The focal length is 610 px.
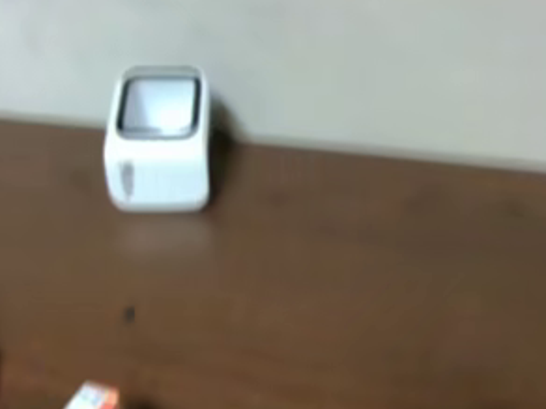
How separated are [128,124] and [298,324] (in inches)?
9.40

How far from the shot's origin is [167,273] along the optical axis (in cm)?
48.6

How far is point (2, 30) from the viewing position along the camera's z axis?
652 millimetres

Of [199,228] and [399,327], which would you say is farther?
[199,228]

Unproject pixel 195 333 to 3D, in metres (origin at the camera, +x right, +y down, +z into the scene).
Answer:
(-0.054, 0.092, 0.433)

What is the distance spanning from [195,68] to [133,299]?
0.256 metres

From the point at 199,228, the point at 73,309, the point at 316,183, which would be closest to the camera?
the point at 73,309

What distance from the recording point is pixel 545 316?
428mm

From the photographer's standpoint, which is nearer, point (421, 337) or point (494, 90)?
point (421, 337)

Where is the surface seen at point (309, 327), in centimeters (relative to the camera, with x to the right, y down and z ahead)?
(2.7, 8.9, 43.2)

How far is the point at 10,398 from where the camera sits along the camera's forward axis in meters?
0.396

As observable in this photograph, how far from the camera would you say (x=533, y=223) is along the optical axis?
0.519m

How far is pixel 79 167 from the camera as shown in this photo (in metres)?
0.623

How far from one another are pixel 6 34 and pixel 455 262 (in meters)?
0.497

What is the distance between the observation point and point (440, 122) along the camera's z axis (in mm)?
586

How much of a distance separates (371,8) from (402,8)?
1.10 inches

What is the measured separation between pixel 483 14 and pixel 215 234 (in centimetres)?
29.9

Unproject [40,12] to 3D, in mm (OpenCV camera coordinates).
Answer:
(-223, -185, 629)

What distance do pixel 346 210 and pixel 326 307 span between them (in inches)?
4.91

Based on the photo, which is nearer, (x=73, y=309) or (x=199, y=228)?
(x=73, y=309)

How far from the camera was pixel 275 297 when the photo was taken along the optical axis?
0.458 m

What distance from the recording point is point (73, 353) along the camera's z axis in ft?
1.390

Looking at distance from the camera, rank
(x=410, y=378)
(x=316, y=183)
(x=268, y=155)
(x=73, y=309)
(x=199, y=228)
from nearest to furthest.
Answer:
(x=410, y=378), (x=73, y=309), (x=199, y=228), (x=316, y=183), (x=268, y=155)
